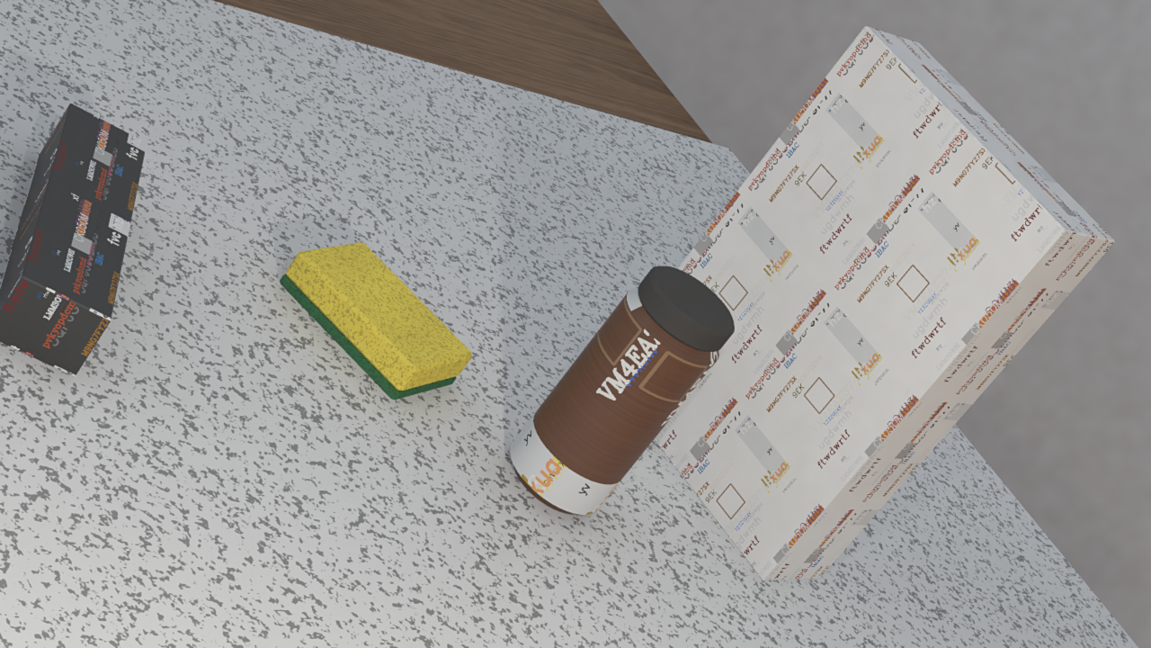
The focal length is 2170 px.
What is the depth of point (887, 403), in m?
1.240
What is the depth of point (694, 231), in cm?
166.5
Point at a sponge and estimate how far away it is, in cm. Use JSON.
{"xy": [376, 319], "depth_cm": 120.3}
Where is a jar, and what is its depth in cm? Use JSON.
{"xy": [621, 391], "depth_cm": 116.5}
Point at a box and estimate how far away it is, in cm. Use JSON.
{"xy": [71, 241], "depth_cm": 105.2}
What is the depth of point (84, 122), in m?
1.150
